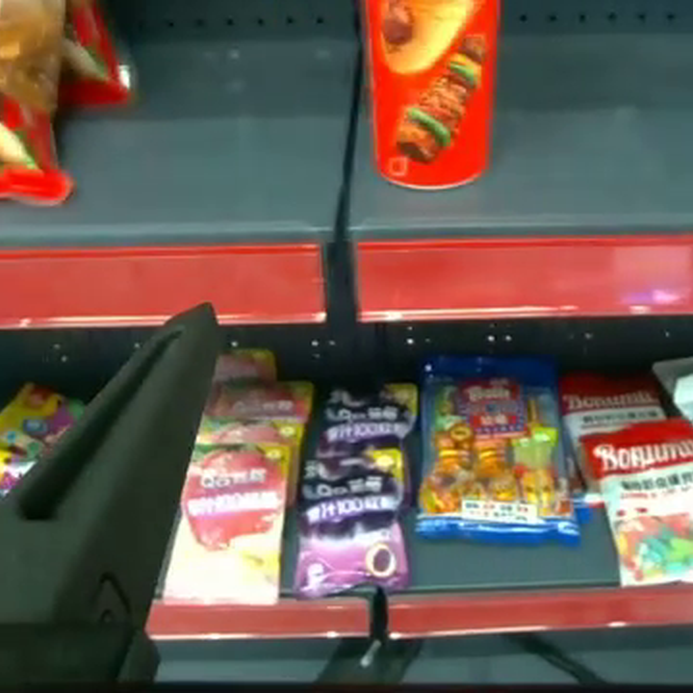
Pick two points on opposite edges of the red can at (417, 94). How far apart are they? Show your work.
Physical span ~ 6.2 cm
Endpoints: (370, 94), (491, 94)
Span in pixels = 491 - 370 = 121 px
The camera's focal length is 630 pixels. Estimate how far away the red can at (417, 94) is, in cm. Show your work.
Depth = focal length * physical span / span in pixels = 630 * 6.2 / 121 = 32.3 cm
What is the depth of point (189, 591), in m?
0.596
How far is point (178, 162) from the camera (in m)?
0.369
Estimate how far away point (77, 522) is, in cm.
7.8
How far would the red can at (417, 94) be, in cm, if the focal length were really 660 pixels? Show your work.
Depth = focal length * physical span / span in pixels = 660 * 6.2 / 121 = 33.8 cm
